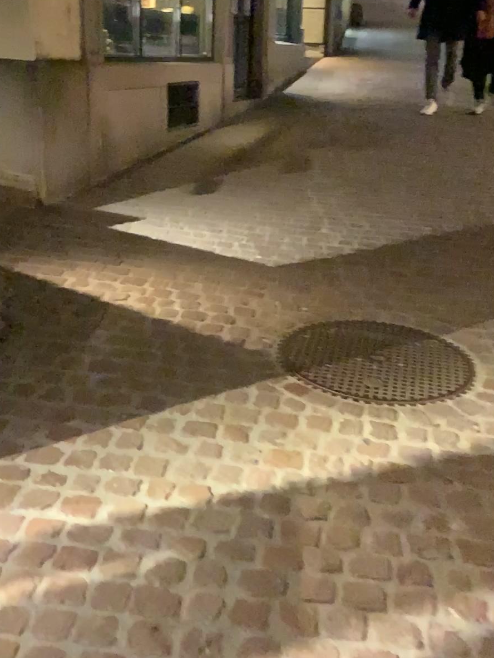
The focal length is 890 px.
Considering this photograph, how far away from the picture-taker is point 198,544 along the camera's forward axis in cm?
213

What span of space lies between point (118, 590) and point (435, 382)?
1441 millimetres

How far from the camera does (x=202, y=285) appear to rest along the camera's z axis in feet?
12.2

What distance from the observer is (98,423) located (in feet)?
8.63

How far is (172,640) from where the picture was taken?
182 centimetres

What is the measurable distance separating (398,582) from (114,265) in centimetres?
228

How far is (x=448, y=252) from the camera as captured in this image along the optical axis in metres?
4.35

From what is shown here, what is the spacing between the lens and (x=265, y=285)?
3.78 meters

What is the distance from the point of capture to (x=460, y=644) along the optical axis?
1836 millimetres

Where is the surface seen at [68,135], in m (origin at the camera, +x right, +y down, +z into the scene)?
(-0.99, -1.07, 4.96)

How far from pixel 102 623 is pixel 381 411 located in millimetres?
1230

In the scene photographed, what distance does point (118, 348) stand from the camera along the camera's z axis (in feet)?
10.2

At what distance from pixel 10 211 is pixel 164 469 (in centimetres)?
258

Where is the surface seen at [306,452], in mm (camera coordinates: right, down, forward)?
(171, 357, 2539)

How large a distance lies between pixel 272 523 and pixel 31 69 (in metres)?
3.37

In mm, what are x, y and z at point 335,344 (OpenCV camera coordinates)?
(325, 57, 3245)

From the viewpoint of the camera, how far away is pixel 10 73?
4754mm
